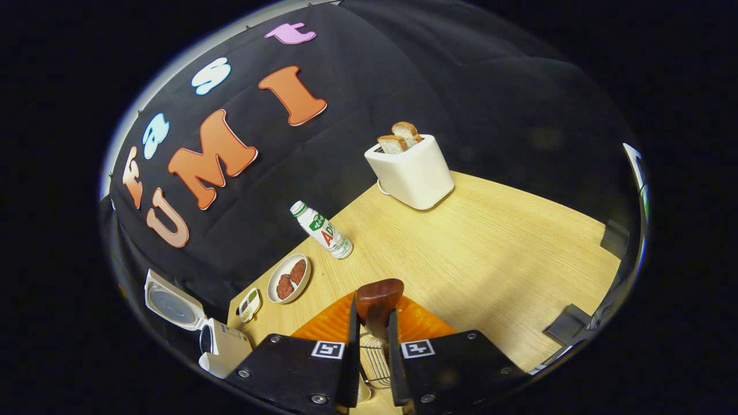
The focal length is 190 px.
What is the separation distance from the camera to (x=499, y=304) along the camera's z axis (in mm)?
173

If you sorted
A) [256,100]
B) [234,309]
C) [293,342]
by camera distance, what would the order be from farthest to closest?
[234,309] → [256,100] → [293,342]

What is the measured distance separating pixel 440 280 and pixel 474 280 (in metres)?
0.058

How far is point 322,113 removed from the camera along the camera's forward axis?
1.910ft

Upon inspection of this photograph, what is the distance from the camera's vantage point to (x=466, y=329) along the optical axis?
175 mm

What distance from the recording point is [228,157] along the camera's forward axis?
50.1 cm

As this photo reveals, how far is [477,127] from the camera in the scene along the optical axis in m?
0.601

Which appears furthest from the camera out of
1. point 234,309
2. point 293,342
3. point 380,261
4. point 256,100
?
point 234,309

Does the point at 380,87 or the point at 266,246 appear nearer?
the point at 380,87

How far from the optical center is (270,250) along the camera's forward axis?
0.728 meters

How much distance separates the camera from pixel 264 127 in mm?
523

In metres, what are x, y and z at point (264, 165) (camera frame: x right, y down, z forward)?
(-0.392, -0.197, 0.583)

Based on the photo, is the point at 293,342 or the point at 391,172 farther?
the point at 391,172

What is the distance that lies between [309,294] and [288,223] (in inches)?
15.78

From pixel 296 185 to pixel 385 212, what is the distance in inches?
14.96

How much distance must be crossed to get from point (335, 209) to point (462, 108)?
0.738 meters

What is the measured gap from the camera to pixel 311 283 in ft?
1.453

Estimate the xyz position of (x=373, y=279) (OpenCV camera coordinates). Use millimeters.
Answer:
(6, 153, 349)

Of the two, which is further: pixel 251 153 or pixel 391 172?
pixel 251 153

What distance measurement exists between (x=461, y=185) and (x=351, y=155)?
0.449 meters

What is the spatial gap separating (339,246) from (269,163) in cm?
45.1

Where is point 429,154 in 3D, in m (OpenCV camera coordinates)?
(0.114, -0.127, 0.329)

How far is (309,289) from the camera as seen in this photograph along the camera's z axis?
427 millimetres
